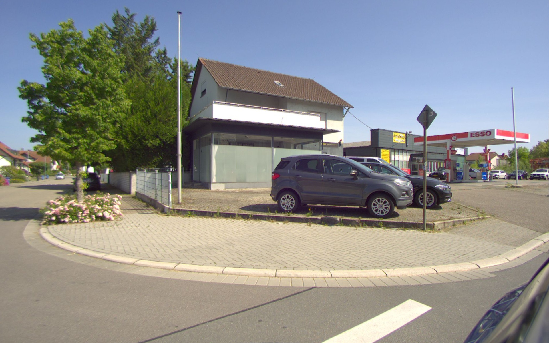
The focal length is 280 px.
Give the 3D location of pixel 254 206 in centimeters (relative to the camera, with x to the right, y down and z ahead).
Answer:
(-54, 120, 927)

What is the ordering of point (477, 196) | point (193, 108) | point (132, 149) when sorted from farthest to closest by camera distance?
point (193, 108) > point (132, 149) > point (477, 196)

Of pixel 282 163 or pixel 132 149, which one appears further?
pixel 132 149

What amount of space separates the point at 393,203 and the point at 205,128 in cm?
1176

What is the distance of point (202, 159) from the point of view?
1969cm

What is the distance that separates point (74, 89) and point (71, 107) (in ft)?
2.74

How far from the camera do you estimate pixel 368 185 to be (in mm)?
7335

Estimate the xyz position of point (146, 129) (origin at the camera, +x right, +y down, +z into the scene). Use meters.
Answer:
(-7.53, -2.23, 17.16)

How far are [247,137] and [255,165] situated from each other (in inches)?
134

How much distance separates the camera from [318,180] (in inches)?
308

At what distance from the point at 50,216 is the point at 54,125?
252 centimetres

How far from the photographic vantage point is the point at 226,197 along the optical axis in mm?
11572

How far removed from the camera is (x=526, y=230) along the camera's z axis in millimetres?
6494

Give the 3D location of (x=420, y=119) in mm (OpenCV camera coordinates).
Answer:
(3540, -1125, 6735)

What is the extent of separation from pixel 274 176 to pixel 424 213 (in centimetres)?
429

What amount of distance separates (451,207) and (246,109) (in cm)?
1119

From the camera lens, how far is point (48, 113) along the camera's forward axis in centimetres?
834

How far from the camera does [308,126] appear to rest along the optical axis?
56.9ft

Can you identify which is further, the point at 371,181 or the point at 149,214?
the point at 149,214

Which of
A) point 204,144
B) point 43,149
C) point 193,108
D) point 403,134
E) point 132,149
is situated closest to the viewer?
point 43,149

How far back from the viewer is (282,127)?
16.9m

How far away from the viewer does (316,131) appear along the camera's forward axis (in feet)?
61.1

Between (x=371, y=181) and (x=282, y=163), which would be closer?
(x=371, y=181)
